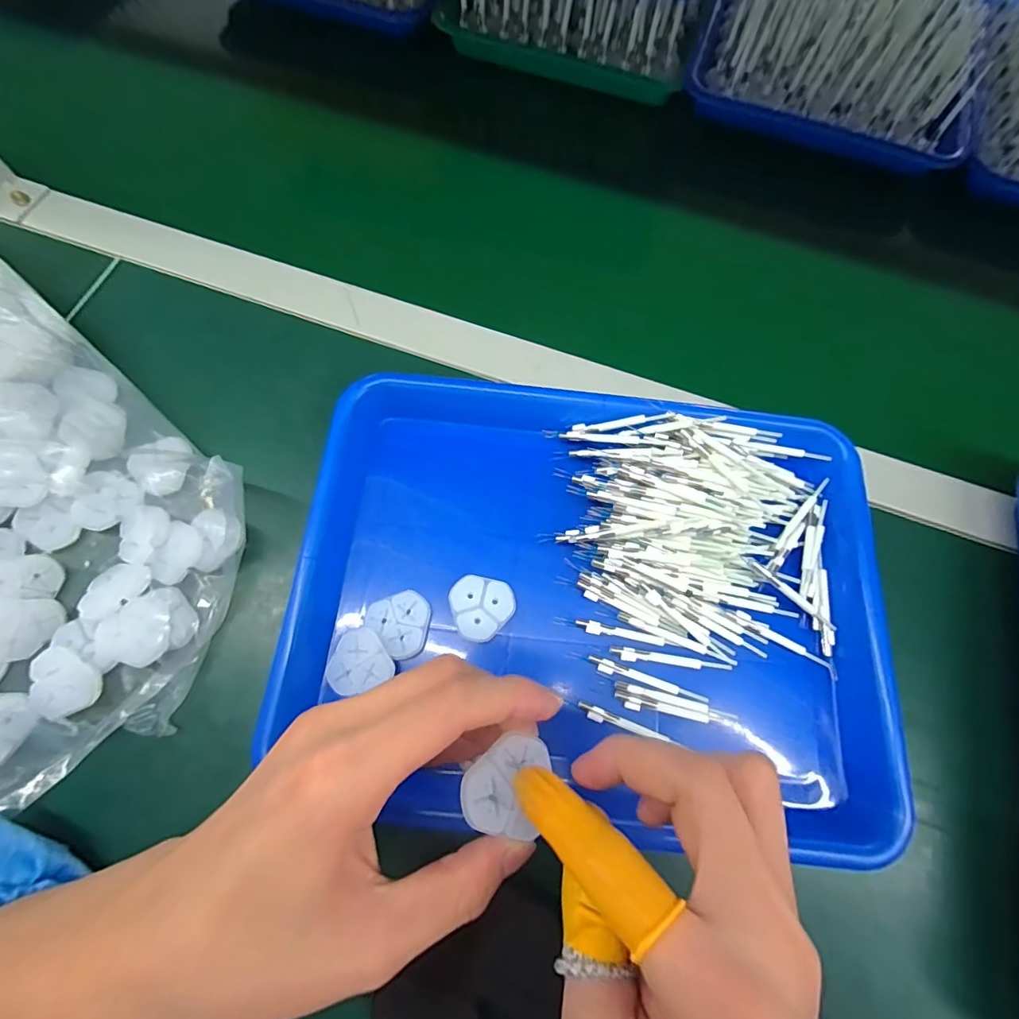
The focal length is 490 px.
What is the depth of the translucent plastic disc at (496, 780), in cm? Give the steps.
Edges: (510, 732), (511, 840)
True span ~ 4.1 cm
Apparent span = sqrt((511 - 510)**2 + (840 - 732)**2) = 108 px
Depth = focal length * true span / apparent span = 490 * 4.1 / 108 = 18.6 cm
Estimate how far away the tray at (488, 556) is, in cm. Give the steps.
Edges: (275, 647), (909, 768)
True span ~ 37.3 cm
Apparent span = sqrt((909 - 275)**2 + (768 - 647)**2) = 645 px
Depth = focal length * true span / apparent span = 490 * 37.3 / 645 = 28.3 cm
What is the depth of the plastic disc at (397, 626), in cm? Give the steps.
Edges: (402, 591), (401, 661)
True span ~ 4.0 cm
Apparent span = sqrt((402 - 401)**2 + (661 - 591)**2) = 70 px
Depth = focal length * true span / apparent span = 490 * 4.0 / 70 = 28.0 cm
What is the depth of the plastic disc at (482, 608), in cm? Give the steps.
Edges: (480, 576), (480, 643)
True span ~ 3.9 cm
Apparent span = 643 - 576 = 67 px
Depth = focal length * true span / apparent span = 490 * 3.9 / 67 = 28.5 cm
